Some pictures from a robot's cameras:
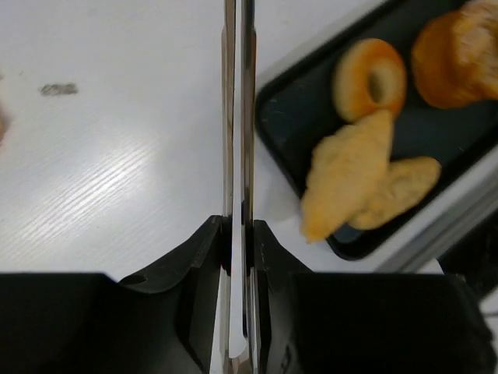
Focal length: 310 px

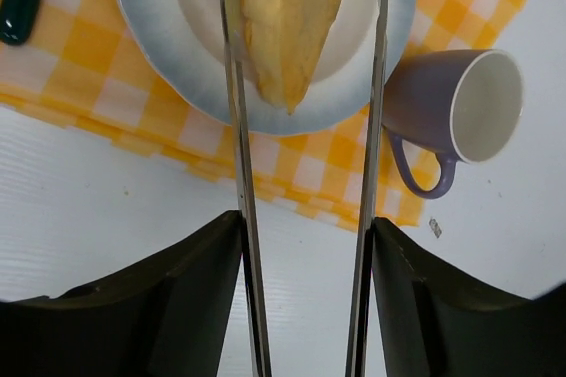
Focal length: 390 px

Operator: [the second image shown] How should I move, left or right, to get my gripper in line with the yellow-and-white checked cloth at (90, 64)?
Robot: left
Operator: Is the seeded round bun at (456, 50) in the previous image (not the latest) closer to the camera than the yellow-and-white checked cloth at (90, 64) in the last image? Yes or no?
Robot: no
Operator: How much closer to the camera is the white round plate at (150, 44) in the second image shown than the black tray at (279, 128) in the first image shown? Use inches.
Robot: 5.3 inches
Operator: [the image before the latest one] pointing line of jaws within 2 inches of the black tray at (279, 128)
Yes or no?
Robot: no
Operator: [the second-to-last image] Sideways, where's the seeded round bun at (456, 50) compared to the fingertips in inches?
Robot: 8.7 inches to the right
